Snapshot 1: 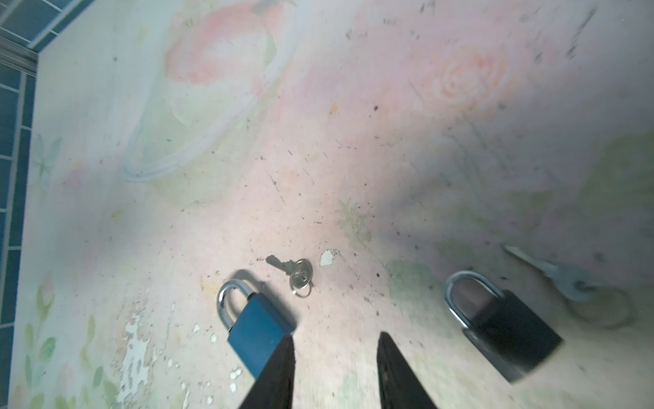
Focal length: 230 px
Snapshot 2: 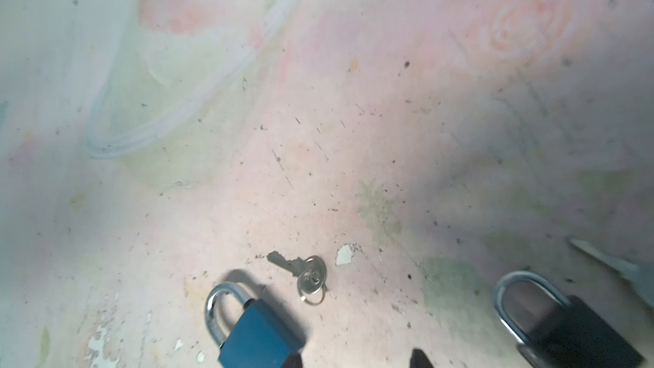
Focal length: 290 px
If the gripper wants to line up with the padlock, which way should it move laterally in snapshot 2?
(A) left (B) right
(B) right
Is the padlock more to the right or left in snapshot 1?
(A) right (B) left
(A) right
